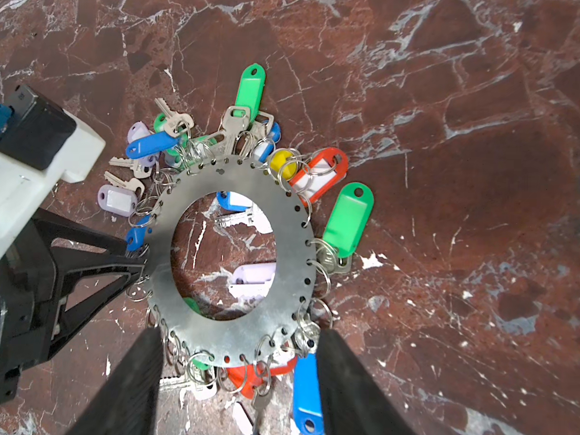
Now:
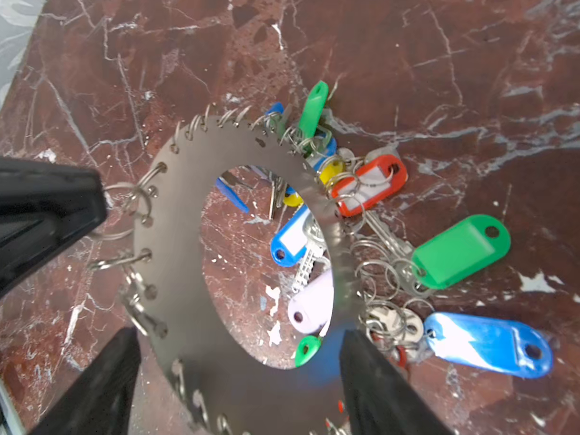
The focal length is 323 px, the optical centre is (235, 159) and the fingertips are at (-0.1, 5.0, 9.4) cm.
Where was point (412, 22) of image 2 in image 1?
[273, 65]
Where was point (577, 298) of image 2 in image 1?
[395, 267]
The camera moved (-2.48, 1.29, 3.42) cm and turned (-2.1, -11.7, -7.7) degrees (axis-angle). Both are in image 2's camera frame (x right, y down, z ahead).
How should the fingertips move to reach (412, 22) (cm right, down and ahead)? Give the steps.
In image 1: (273, 65)
Lens distortion: small
Corrected for the turn = (273, 65) rotated by (2.1, 11.7, 7.7) degrees = (357, 58)
Shift in x = 357 - 412 = -55 px
Pixels from centre = 357 - 235 = 122 px
Depth = (focal length * move right - pixels from centre * move ahead) / shift = (323 * (-2.48) - 122 * 3.42) / (-55) = (-801.04 - 417.24) / (-55) = -1218.28 / (-55) = 22.2 cm
Right of the camera ≈ 12.3 cm
Down from the camera ≈ -8.9 cm
Offset = (right, down, depth) - fingertips = (12.3, -8.9, 22.2) - (-0.1, 5.0, 9.4) = (12.4, -13.9, 12.8) cm
If I closed now, would that point be between the fingertips? no
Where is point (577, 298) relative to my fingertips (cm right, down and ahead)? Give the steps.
In image 1: (395, 267)
Lens distortion: small
Corrected for the turn = (395, 267) rotated by (2.1, 11.7, 7.7) degrees = (466, 295)
Shift in x = 466 - 577 = -111 px
Pixels from centre = 466 - 235 = 231 px
Depth = (focal length * move right - pixels from centre * move ahead) / shift = (323 * (-2.48) - 231 * 3.42) / (-111) = (-801.04 - 790.02) / (-111) = -1591.06 / (-111) = 14.3 cm
Right of the camera ≈ 15.2 cm
Down from the camera ≈ 5.8 cm
Offset = (right, down, depth) - fingertips = (15.2, 5.8, 14.3) - (-0.1, 5.0, 9.4) = (15.3, 0.8, 4.9) cm
If I closed now, would that point be between the fingertips? no
